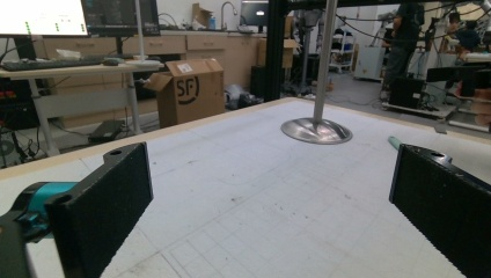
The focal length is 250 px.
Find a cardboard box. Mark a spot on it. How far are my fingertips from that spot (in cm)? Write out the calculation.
Where the fingertips would meet: pixel (268, 153), depth ≈ 11.2 cm
Cardboard box: pixel (188, 88), depth ≈ 182.0 cm
Ahead = object depth − fingertip depth = 182.0 − 11.2 = 170.8 cm
Right of the fingertips ≈ -41.9 cm
Down from the fingertips ≈ -36.7 cm
Straight-line distance = √(ahead² + right² + down²) = √(170.8² + (-41.9)² + (-36.7)²) = 179.7 cm
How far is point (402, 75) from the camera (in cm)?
297.3
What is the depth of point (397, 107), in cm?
285.9
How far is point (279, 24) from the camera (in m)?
1.556
